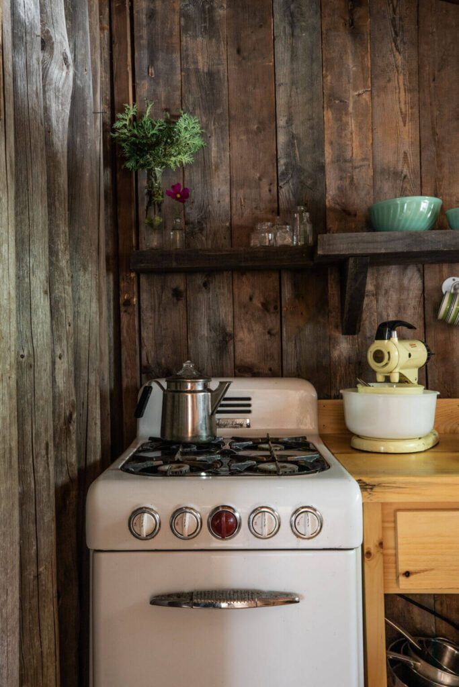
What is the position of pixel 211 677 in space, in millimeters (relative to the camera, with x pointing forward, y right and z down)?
(943, -36, 664)

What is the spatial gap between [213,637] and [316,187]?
4.43 feet

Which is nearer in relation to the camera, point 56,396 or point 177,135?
point 56,396

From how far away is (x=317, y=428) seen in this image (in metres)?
1.52

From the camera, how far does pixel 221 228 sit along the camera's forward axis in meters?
1.65

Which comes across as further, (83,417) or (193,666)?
(83,417)

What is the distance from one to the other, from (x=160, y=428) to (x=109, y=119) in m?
1.07

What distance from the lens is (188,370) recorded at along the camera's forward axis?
133 cm

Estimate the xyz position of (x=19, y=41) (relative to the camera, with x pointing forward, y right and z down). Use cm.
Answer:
(102, -45, -65)

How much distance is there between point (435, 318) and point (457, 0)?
1055mm

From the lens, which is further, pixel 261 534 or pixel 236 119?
pixel 236 119

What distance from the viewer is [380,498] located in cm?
104

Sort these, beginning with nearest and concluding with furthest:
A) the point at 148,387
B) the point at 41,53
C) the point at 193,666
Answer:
the point at 193,666 → the point at 41,53 → the point at 148,387

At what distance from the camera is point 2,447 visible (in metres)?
0.88

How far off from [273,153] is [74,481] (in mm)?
1221

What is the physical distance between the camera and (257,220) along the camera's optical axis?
164 centimetres

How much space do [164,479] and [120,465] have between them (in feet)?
0.61

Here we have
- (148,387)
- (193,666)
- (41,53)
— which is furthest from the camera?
(148,387)

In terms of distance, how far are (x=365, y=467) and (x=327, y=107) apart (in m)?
1.20

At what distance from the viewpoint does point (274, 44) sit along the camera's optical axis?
1618 millimetres

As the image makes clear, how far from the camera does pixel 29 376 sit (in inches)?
40.6

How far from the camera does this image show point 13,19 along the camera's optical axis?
99 centimetres

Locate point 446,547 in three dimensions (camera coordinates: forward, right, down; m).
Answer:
(1.03, 0.47, 0.44)
